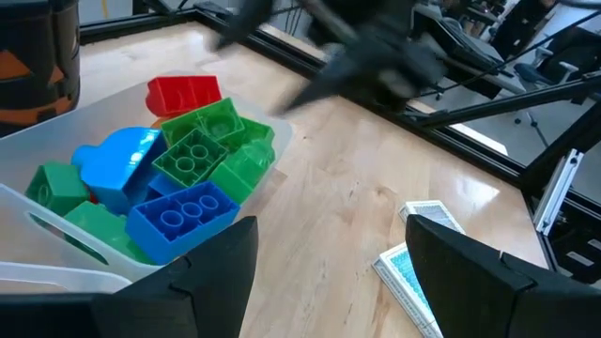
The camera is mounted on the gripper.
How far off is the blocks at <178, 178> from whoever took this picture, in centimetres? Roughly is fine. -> 21
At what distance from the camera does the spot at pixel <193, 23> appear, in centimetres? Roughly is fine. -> 60
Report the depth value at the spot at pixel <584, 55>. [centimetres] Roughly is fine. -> 327
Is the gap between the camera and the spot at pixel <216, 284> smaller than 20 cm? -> Yep
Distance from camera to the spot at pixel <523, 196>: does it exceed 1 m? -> Nope
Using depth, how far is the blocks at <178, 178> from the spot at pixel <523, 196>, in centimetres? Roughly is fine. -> 59
